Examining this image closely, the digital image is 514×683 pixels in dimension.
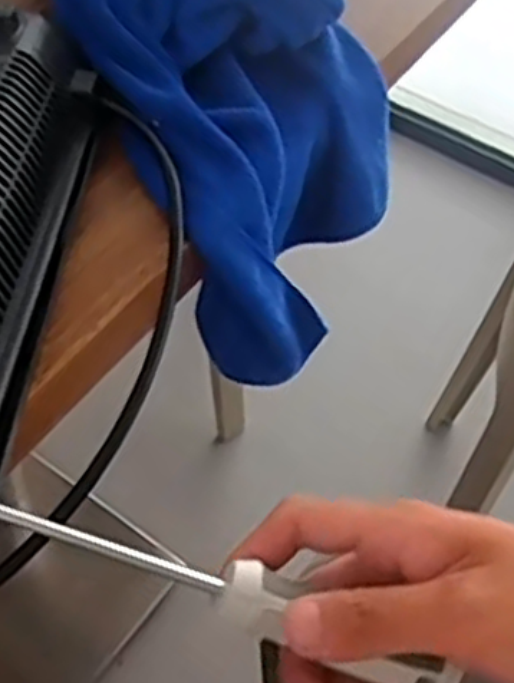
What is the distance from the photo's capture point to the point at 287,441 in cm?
115.8

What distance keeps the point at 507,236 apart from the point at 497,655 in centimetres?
126.8

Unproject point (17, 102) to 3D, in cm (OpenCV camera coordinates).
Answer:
(-10.4, -10.4, 39.9)

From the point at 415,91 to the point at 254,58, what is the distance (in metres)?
1.18

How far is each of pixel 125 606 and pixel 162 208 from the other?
0.80 meters

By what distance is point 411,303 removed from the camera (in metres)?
1.43

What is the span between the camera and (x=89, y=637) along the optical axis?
1125 millimetres

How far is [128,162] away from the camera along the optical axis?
1.458 feet

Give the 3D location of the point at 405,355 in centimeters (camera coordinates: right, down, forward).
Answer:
(22.5, 1.9, 139.9)

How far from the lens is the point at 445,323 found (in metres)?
1.42

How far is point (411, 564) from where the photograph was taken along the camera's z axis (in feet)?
1.01

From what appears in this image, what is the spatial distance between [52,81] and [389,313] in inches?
41.40

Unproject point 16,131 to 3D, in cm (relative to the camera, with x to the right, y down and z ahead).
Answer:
(-10.3, -9.1, 39.5)

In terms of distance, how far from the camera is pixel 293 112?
0.48 m

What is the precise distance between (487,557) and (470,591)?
1.3cm

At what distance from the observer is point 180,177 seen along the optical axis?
0.43 metres

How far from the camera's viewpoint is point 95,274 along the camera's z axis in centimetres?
40.7
